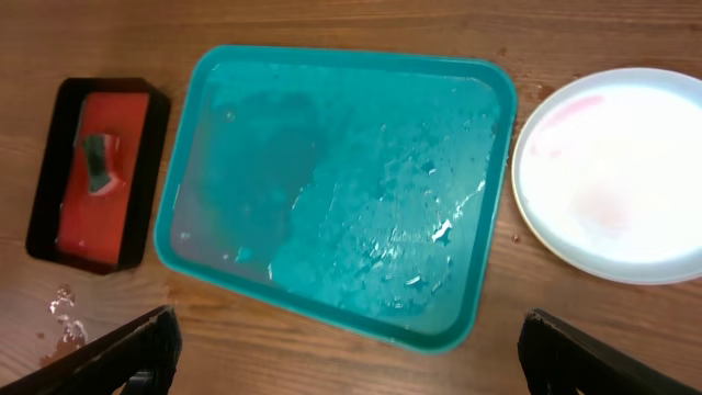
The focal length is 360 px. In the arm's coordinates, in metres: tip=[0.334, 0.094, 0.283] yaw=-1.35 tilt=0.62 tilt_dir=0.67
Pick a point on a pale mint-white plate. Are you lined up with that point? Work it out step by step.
Pale mint-white plate: at (614, 170)
Where the gripper would land if lowered straight down: (431, 262)
Error right in the image: about 0.168 m
Error up in the image: about 0.086 m
Image right, in the arm's axes = (cos(yaw), sin(yaw)) = (cos(-1.35), sin(-1.35)) = (0.219, -0.976)
Image up, in the arm's axes = (-sin(yaw), cos(yaw)) = (0.976, 0.219)
Move = error right * image right + error up * image up = 0.168 * (0.219, -0.976) + 0.086 * (0.976, 0.219) = (0.121, -0.145) m
Target = tip + move = (0.334, 0.094) + (0.121, -0.145) = (0.455, -0.051) m
Distance to move = sqrt(0.121^2 + (-0.145)^2) = 0.189 m
Lined up (within 0.02 m)? 0.189 >= 0.02, so no
